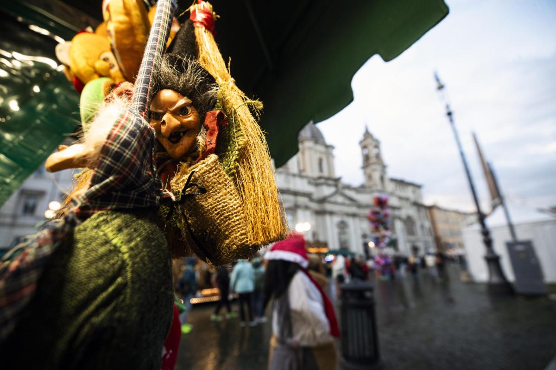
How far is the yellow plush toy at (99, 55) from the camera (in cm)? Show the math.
Opposite edges: (69, 65), (118, 65)
Physical size ≈ 27.0 cm
Apparent size = 118 − 69 = 49 px
Focal length ≈ 250 px
Depth = focal length × physical size / apparent size = 250 × 27.0 / 49 = 137.8 cm
